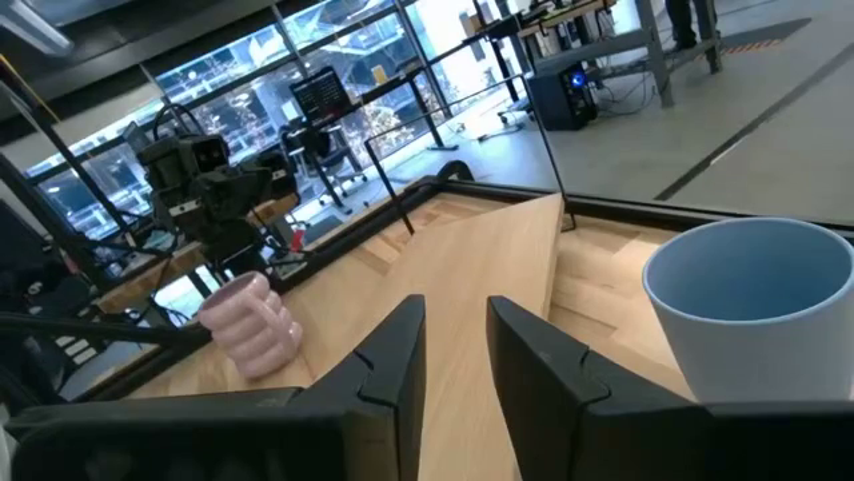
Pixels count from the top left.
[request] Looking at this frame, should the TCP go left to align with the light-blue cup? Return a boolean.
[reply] False
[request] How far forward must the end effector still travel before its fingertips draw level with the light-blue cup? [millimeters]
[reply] Approx. 107 mm.
